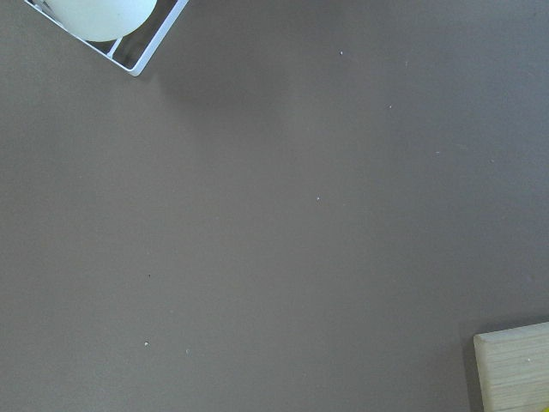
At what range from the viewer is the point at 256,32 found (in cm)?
36.4

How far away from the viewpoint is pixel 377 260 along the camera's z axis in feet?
1.202

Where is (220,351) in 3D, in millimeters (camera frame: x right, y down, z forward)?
(-49, 131, 366)

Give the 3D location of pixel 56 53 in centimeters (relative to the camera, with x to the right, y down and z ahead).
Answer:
(-19.9, -14.1, 36.2)

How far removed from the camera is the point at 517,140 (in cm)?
36.7

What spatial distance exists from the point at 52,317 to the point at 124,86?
0.725 ft

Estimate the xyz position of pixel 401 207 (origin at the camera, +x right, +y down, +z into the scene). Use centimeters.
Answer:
(11.6, -0.1, 36.6)

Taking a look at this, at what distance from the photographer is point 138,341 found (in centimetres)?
36.5

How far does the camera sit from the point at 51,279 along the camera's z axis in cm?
36.4

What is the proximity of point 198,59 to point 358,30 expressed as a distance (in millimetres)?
148

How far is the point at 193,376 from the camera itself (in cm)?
36.6

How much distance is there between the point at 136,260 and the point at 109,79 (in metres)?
0.167

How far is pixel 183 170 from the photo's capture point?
14.34 inches

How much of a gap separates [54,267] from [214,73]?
0.752ft

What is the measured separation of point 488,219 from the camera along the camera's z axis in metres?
0.367

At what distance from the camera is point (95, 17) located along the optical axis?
0.846 feet

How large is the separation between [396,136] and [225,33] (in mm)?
183

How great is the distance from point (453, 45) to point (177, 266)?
0.324 metres
